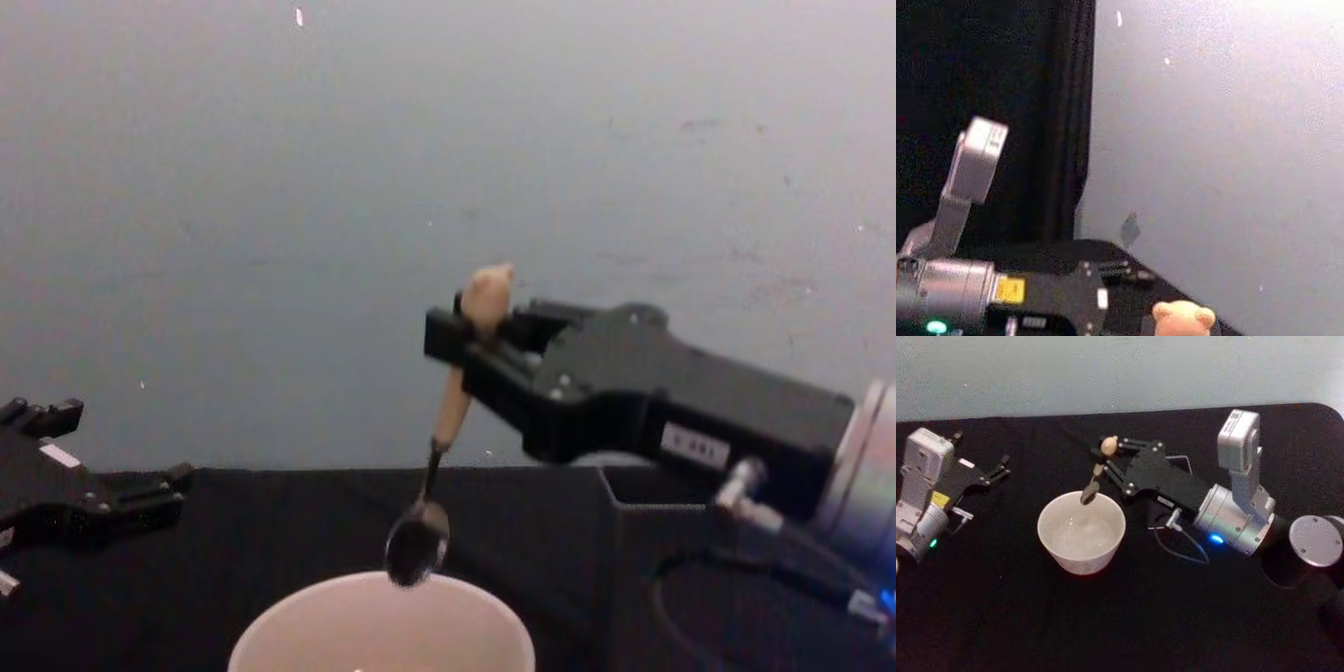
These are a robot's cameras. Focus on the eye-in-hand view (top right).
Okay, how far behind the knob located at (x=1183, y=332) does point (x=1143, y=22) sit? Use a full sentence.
Compared with the knob located at (x=1183, y=332), point (x=1143, y=22) is farther from the lens by 69.0 cm.
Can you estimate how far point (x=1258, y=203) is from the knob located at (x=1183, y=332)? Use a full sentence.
A string stretched from the knob located at (x=1183, y=332) to point (x=1258, y=203) would measure 48.1 cm.
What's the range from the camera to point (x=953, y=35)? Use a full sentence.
Looking through the camera, point (x=953, y=35) is about 87.5 cm away.
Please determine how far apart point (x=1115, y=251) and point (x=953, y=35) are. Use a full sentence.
A straight line from point (x=1115, y=251) to point (x=953, y=35) would be 51.5 cm long.
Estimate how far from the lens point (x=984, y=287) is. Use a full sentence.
From the viewpoint of this photo, point (x=984, y=287) is 35.6 cm away.
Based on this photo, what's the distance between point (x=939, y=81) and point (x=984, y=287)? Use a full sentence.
A string stretched from point (x=939, y=81) to point (x=984, y=287) would measure 62.9 cm.
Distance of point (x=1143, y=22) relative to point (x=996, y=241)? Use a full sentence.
Taking depth into account, point (x=996, y=241) and point (x=1143, y=22) are 55.2 cm apart.
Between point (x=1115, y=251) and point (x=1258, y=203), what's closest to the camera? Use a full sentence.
Checking point (x=1115, y=251) against point (x=1258, y=203), the one with less depth is point (x=1258, y=203).
